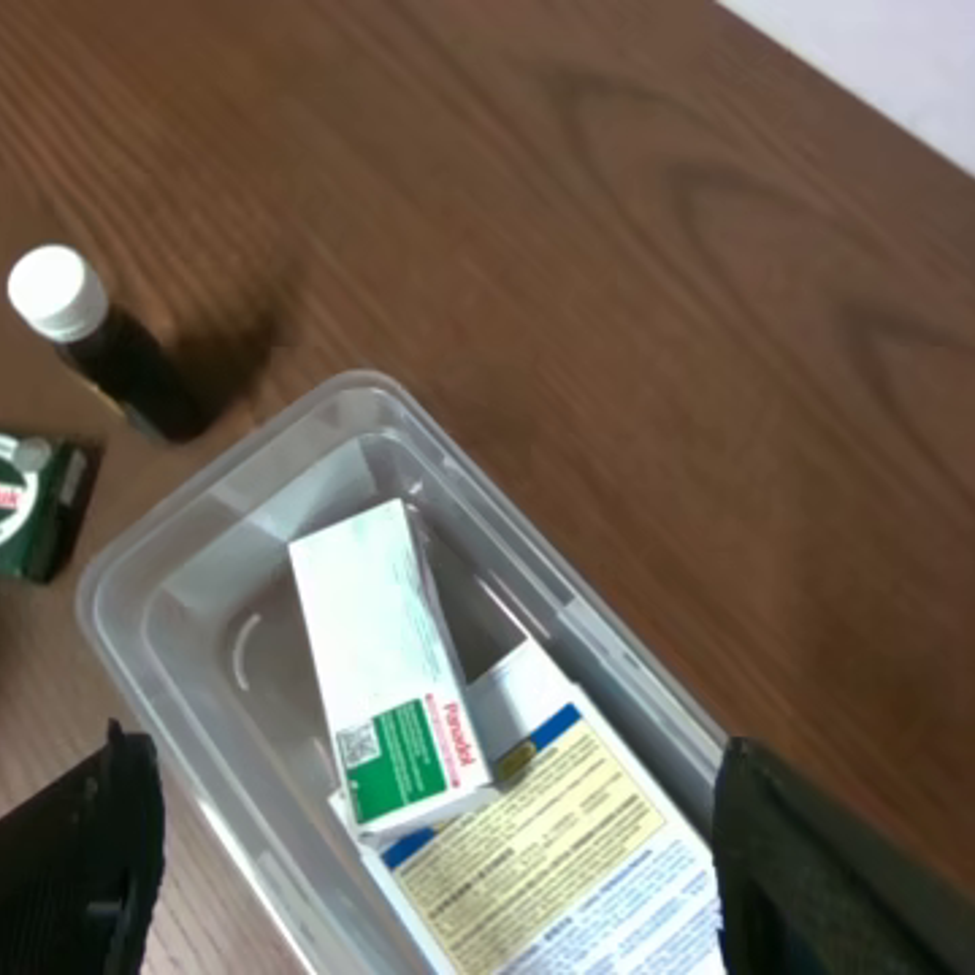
### hmm, the small dark bottle... left of my hand or right?
left

### What's the approach-axis offset to the small dark bottle from the fingertips? A rough figure will do. Write numbers in words.
ten inches

### How far left or right should I steer the arm to line up with the container at (188,605)? A rough figure will do. Write numbers in words.
left four inches

